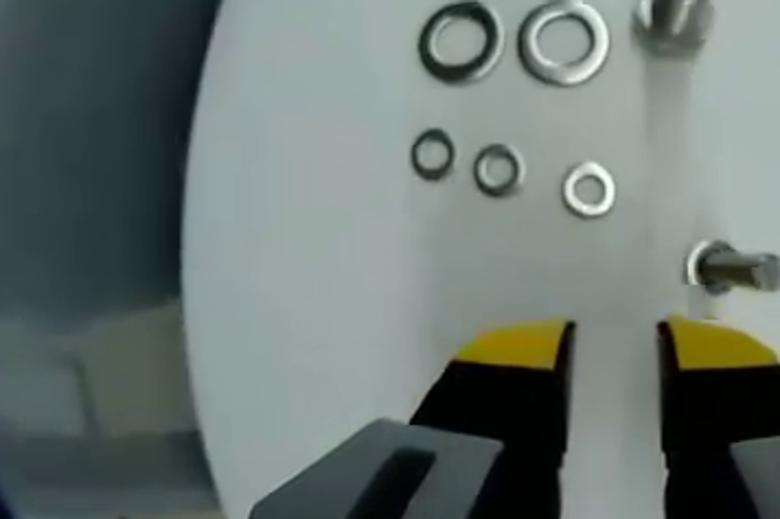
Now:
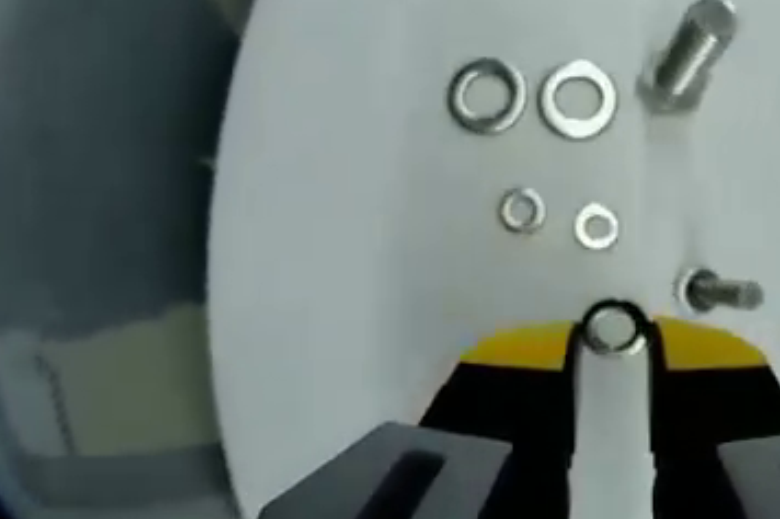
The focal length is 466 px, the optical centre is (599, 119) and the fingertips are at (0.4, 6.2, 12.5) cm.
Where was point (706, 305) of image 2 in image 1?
[718, 285]
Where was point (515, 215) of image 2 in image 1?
[493, 175]
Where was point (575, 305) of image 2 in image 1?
[566, 281]
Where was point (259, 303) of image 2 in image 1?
[235, 286]
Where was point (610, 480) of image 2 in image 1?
[605, 479]
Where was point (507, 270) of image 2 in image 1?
[486, 239]
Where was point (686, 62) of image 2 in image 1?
out of view
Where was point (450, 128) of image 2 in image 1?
[422, 76]
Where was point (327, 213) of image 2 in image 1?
[296, 176]
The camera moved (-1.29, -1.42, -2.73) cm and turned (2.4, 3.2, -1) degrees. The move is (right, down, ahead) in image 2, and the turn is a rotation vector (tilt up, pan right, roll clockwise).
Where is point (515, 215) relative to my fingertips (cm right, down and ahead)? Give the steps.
Same point in image 1: (493, 175)
Lens distortion: small
Corrected for the turn = (493, 175) rotated by (-2.4, -3.2, 1) degrees = (463, 194)
Disparity in x = 463 - 515 = -52 px
Pixels from centre = 463 - 599 = -136 px
Depth = (focal length * move right - pixels from centre * move ahead) / disparity = (466 * (-1.29) - (-136) * (-2.73)) / (-52) = (-601.14 - 371.28) / (-52) = -972.42 / (-52) = 18.7 cm
Right of the camera: about -3.5 cm
Down from the camera: about 4.0 cm
From the fingertips = (right, down, depth) - fingertips = (-3.5, 4.0, 18.7) - (0.4, 6.2, 12.5) = (-3.9, -2.2, 6.2) cm
Between the fingers? no
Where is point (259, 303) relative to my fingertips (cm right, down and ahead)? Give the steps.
Same point in image 1: (235, 286)
Lens distortion: too large to triangulate
Depth: about 16.4 cm
Right of the camera: about -16.1 cm
Down from the camera: about 8.7 cm
From the fingertips = (right, down, depth) - fingertips = (-16.1, 8.7, 16.4) - (0.4, 6.2, 12.5) = (-16.5, 2.5, 3.9) cm
Between the fingers? no
